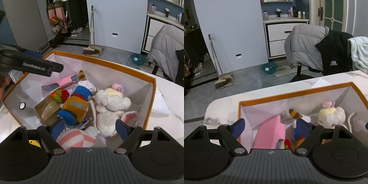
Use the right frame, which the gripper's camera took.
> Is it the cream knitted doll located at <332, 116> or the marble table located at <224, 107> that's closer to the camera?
The cream knitted doll
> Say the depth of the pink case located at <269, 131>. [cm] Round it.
23 cm
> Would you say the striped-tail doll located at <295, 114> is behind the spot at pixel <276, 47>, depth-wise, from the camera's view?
No
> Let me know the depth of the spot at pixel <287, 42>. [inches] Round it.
33 in
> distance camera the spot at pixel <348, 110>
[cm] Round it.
26 cm
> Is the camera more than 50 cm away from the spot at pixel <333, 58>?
Yes
